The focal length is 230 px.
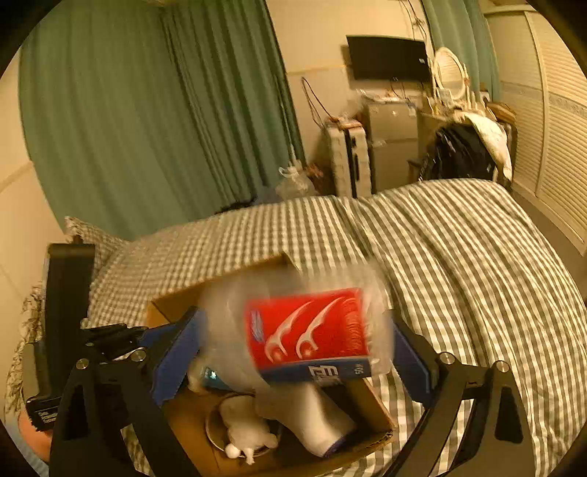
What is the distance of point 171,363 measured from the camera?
0.07m

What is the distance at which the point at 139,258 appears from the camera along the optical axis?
20.50 inches

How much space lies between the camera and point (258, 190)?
217.4 cm

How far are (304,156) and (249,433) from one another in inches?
81.41

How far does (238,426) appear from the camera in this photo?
16.3cm

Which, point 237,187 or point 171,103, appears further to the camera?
point 237,187

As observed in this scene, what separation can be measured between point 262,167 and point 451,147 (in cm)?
165.0

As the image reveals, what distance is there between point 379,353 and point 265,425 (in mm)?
174

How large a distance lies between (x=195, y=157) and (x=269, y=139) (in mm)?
699

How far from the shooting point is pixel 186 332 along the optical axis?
85mm

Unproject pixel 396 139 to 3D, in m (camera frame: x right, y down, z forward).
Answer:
(0.771, -0.796, 1.436)

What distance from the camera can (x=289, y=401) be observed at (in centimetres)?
16.5

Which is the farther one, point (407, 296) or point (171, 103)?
point (171, 103)

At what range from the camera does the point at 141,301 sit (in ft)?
1.28

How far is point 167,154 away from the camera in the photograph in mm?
1354

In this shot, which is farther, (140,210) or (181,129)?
(181,129)

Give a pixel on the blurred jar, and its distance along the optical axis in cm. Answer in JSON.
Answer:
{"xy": [304, 330], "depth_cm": 8.0}

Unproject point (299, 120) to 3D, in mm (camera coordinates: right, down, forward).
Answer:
(61, -1099, 1764)
